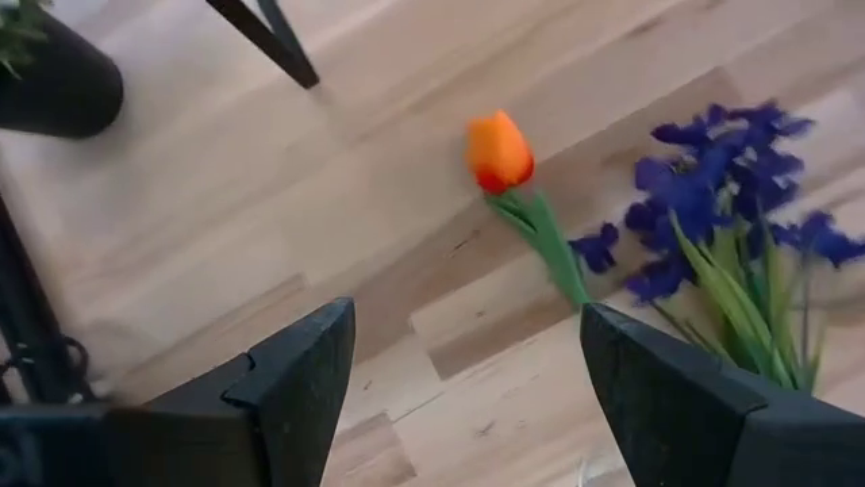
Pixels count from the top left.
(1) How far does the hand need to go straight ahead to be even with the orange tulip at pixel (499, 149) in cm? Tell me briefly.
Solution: 14.1cm ahead.
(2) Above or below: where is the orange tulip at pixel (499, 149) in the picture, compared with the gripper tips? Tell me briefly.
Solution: The orange tulip at pixel (499, 149) appears above the gripper tips in the picture.
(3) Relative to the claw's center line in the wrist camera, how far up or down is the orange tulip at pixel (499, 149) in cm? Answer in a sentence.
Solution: I'd say 2.5cm up.
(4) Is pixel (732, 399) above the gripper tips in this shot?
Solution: No.
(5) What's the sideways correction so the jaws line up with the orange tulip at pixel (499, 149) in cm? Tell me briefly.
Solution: 2.3cm to the right, approximately.
